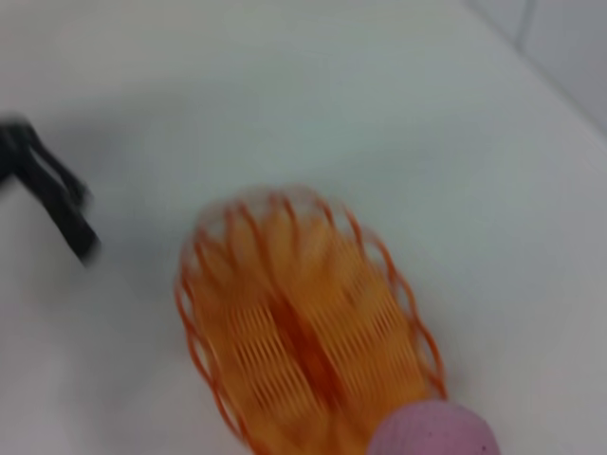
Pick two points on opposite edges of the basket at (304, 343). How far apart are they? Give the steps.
Physical size ≈ 14.5 cm
Edge pixels: (201, 375), (399, 272)
Size in the image = √((399 - 201)² + (375 - 272)²) = 223 px
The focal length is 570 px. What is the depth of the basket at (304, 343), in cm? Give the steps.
Distance = focal length × physical size / size in the image = 570 × 14.5 / 223 = 37.1 cm
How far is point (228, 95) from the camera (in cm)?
49.7
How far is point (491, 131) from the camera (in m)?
0.468
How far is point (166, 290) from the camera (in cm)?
38.3
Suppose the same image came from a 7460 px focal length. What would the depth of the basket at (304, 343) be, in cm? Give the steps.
Distance = focal length × physical size / size in the image = 7460 × 14.5 / 223 = 485.1 cm
